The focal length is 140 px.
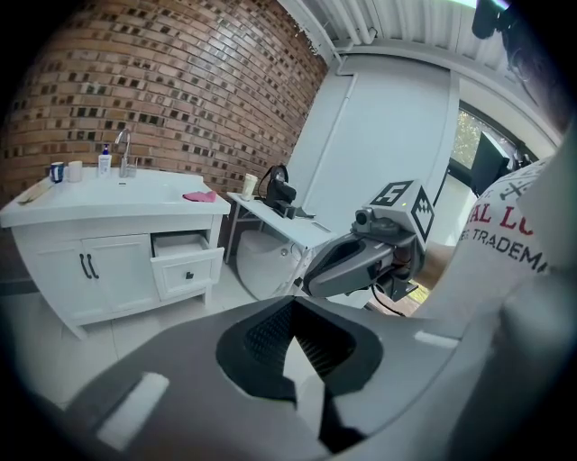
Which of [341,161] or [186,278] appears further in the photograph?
[341,161]

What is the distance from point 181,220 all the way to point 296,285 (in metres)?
0.84

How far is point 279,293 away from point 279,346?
94.3cm

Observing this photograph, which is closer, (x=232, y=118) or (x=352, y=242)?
(x=352, y=242)

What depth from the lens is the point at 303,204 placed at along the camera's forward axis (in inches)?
56.31

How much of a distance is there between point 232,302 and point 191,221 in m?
0.69

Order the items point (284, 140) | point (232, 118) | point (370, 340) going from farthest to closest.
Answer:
1. point (284, 140)
2. point (232, 118)
3. point (370, 340)

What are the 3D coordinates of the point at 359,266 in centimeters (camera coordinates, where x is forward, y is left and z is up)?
(12.6, -7.0, -4.0)

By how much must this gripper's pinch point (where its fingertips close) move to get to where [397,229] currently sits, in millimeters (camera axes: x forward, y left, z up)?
(26, -118, 51)

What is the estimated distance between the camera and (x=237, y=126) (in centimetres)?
95.2

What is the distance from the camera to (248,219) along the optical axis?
4.040ft

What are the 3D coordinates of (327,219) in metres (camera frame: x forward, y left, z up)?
(1.302, -0.368, 0.076)

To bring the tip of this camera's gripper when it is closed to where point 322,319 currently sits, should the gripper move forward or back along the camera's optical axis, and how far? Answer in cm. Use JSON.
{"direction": "back", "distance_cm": 3.9}

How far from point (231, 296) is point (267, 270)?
14.80 inches

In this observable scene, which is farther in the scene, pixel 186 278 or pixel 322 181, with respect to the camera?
pixel 322 181

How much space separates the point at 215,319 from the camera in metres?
0.06

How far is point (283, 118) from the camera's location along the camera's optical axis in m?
1.22

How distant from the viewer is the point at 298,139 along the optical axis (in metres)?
1.48

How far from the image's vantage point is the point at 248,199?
103.5 cm

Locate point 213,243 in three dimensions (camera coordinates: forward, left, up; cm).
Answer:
(68.1, 42.0, -9.1)

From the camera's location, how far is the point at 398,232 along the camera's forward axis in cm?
13.6

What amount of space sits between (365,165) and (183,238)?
1495mm

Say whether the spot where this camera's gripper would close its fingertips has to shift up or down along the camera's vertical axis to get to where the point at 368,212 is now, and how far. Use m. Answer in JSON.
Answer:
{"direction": "up", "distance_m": 0.073}

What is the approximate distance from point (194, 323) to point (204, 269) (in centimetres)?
68.9

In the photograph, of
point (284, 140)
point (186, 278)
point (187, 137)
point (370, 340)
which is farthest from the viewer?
point (284, 140)

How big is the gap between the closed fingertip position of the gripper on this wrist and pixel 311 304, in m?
0.03

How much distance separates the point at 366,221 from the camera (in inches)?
6.89
